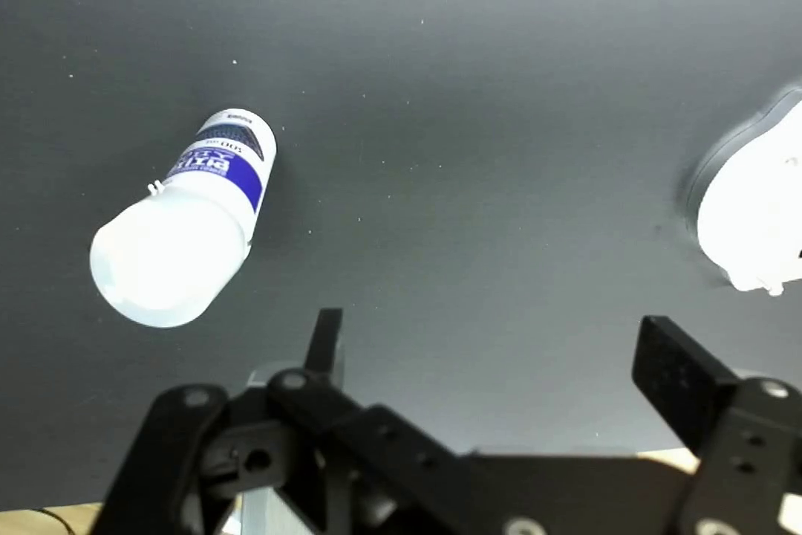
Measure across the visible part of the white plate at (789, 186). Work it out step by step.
Physical span ~ 19.3 cm
Edges: (772, 102), (772, 296)
Span in the image = 296 - 102 = 194 px
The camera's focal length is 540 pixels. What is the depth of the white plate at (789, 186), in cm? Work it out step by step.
Distance = focal length * physical span / span in the image = 540 * 19.3 / 194 = 53.7 cm
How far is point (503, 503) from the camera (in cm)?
7.4
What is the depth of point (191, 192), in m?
0.28
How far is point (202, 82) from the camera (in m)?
0.42
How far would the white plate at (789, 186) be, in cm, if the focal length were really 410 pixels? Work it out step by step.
Distance = focal length * physical span / span in the image = 410 * 19.3 / 194 = 40.8 cm
